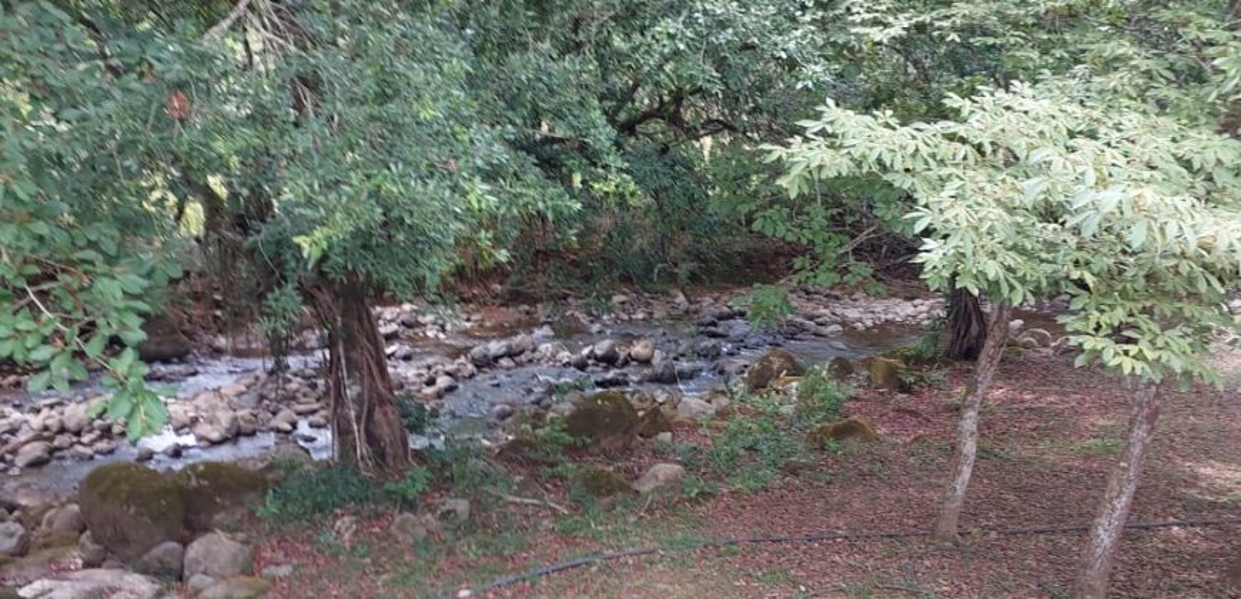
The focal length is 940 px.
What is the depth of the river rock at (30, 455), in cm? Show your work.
Endpoints: (13, 460), (50, 453)
True size ≈ 34.6 cm
Size in the image = √((50 − 13)² + (460 − 453)²) = 38 px
Distance = focal length × true size / size in the image = 940 × 34.6 / 38 = 855.9 cm
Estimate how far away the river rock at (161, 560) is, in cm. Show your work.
Endpoints: (132, 565), (183, 565)
True size ≈ 31.9 cm
Size in the image = 183 − 132 = 51 px
Distance = focal length × true size / size in the image = 940 × 31.9 / 51 = 588.0 cm
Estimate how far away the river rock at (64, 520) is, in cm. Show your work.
Endpoints: (45, 520), (83, 520)
True size ≈ 27.1 cm
Size in the image = 83 − 45 = 38 px
Distance = focal length × true size / size in the image = 940 × 27.1 / 38 = 670.4 cm
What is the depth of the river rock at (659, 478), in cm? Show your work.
Endpoints: (633, 484), (685, 469)
True size ≈ 39.3 cm
Size in the image = √((685 − 633)² + (484 − 469)²) = 54 px
Distance = focal length × true size / size in the image = 940 × 39.3 / 54 = 684.1 cm
